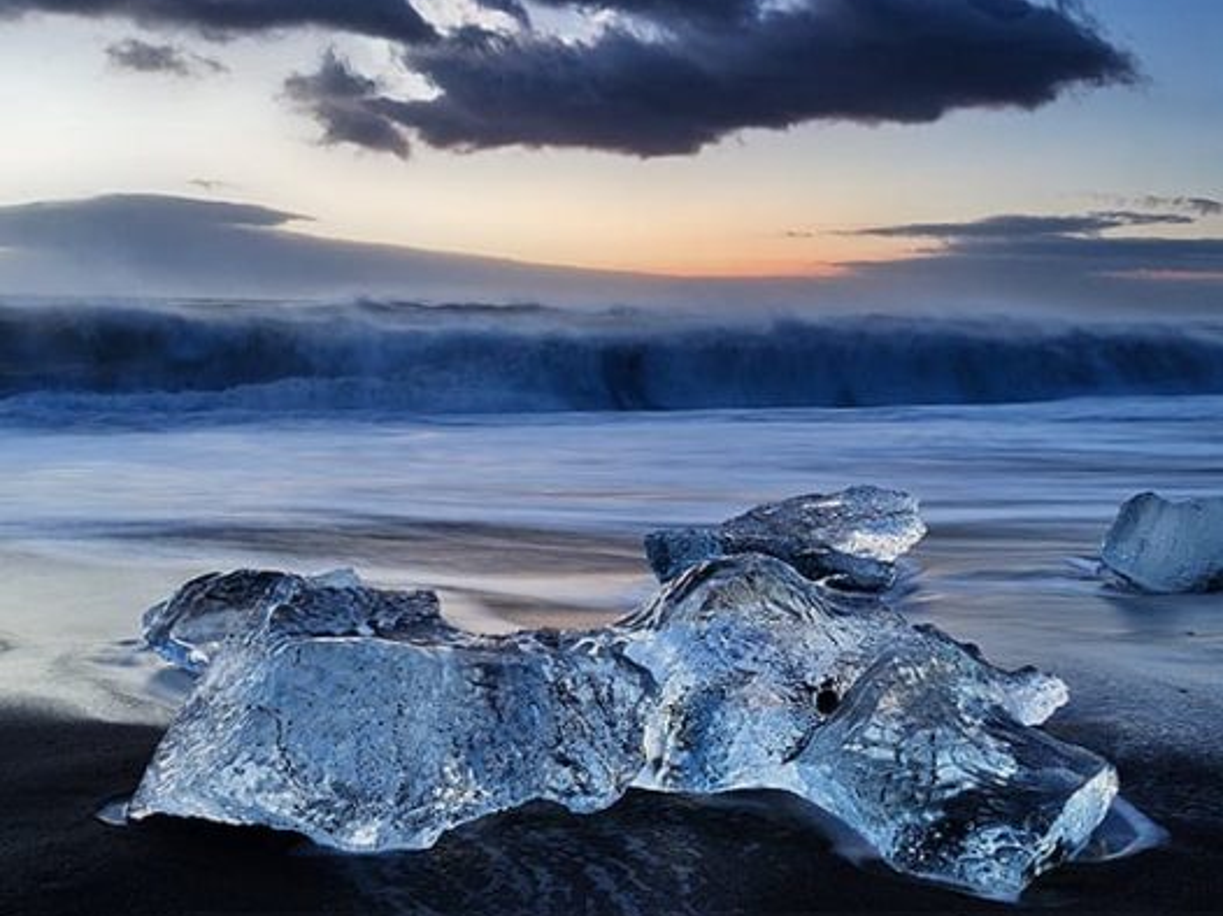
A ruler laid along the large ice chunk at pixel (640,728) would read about 1.15 meters.
